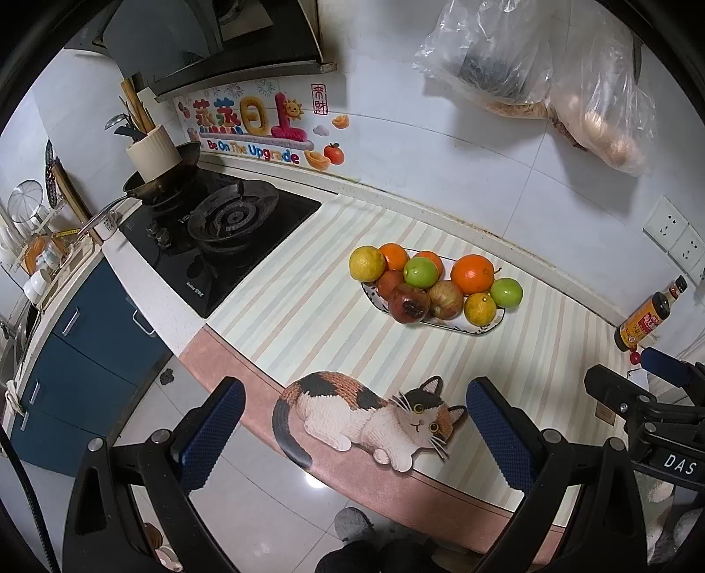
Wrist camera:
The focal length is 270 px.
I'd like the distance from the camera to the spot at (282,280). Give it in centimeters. 53.4
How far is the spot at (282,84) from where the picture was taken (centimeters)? 49.2
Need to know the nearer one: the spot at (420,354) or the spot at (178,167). spot at (420,354)
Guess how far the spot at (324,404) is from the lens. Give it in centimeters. 39.9
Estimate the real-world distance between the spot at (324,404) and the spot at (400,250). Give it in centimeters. 30.3
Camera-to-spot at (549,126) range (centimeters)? 29.0
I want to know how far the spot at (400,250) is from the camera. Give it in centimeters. 49.3
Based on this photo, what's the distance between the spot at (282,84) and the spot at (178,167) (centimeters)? 41.7
